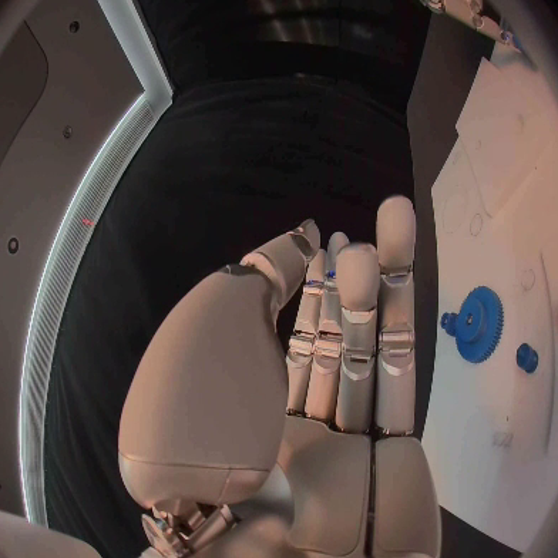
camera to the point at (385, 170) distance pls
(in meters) Around 0.61 meters
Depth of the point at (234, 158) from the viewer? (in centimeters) Around 78 centimeters
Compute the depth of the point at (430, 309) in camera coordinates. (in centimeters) Around 25 centimeters
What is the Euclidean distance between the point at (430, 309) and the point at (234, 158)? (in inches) Around 32 inches
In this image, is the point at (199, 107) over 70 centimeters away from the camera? Yes
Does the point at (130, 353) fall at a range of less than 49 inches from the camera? Yes
